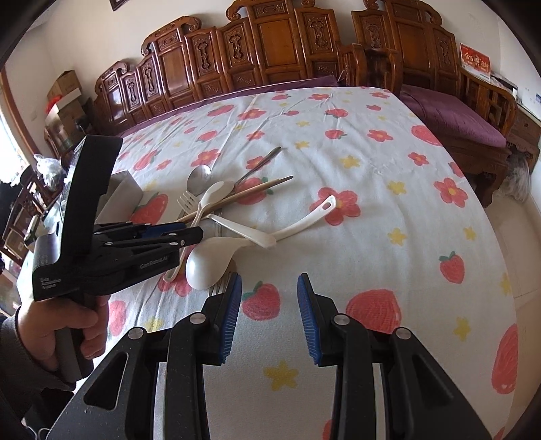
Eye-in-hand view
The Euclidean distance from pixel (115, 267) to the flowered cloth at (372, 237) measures 8.4 inches.
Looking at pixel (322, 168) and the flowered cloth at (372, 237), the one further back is pixel (322, 168).
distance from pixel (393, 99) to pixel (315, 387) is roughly 23.6 inches
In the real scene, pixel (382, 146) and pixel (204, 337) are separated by 12.9 inches, point to point.
